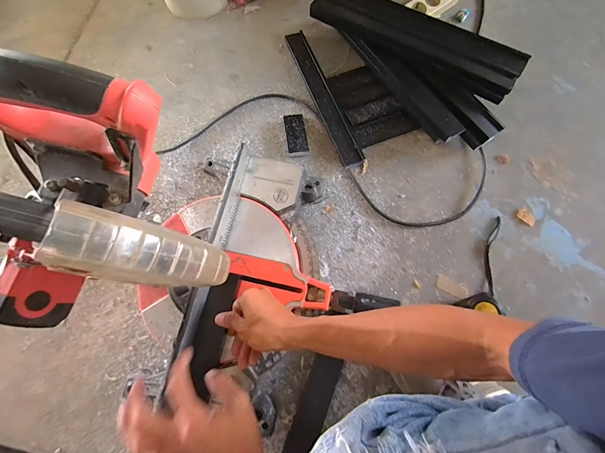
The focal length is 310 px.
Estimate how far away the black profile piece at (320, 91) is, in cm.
71.4
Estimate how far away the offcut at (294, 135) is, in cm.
68.8
